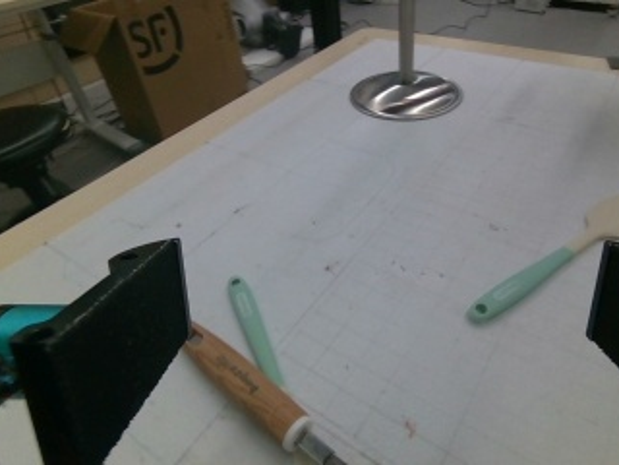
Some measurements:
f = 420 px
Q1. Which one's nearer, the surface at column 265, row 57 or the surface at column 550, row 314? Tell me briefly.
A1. Closer: the surface at column 550, row 314

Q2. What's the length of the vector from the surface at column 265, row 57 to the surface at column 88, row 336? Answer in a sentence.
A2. The distance is about 2.517 m.

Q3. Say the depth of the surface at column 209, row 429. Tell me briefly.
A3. Around 0.253 m.

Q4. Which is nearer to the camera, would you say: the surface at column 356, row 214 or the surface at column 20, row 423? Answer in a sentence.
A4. The surface at column 20, row 423 is in front.

